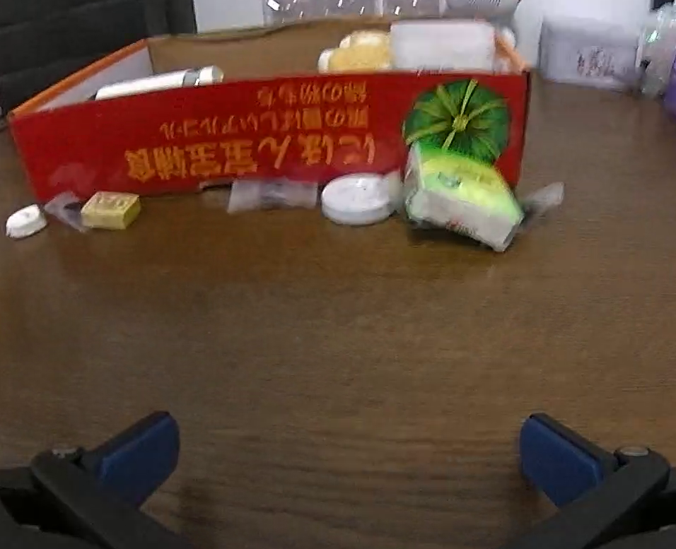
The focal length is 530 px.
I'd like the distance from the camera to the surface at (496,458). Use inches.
5.9

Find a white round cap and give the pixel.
(26,221)

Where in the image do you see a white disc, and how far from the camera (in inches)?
(360,200), 10.7 inches

